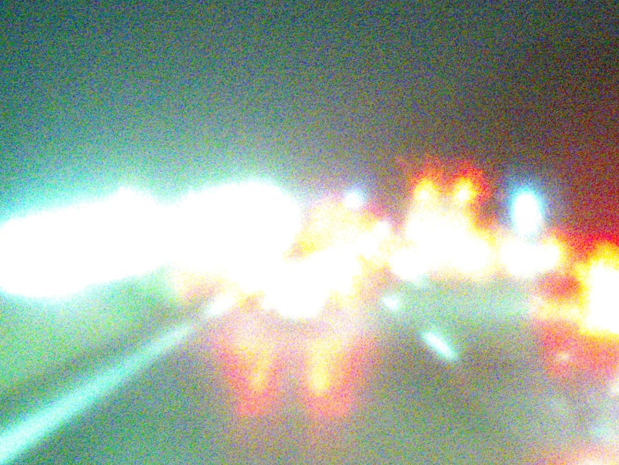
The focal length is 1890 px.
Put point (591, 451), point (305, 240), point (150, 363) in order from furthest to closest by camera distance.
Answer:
point (305, 240)
point (150, 363)
point (591, 451)

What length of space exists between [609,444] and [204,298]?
15562 millimetres

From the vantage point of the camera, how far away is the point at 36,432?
14.9 metres

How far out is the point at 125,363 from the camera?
21.4m

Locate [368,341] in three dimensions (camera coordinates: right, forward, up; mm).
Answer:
(894, 28627, -1644)

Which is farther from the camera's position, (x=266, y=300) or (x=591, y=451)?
(x=266, y=300)

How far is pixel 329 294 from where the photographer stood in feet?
93.6

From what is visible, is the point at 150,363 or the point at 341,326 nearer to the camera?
the point at 150,363

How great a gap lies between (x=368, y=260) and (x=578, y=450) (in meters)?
15.2

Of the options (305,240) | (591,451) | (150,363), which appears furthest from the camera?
(305,240)

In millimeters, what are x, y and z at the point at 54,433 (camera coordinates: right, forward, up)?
(-1993, 14763, -1556)

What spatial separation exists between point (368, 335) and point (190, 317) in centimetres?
270

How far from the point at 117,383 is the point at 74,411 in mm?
3441

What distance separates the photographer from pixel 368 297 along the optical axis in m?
28.7

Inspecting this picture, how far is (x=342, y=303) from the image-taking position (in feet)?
93.6

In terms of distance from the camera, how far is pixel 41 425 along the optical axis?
15123 mm

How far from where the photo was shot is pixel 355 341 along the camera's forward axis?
2869 centimetres

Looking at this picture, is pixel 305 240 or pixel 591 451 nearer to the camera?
pixel 591 451

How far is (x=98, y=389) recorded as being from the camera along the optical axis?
61.1 feet

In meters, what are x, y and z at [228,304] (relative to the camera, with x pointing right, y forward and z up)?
(-1.22, 28.49, -1.07)

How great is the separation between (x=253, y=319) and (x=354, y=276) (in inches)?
66.1

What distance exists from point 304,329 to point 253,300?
0.89 metres

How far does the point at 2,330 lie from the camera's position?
1906 centimetres
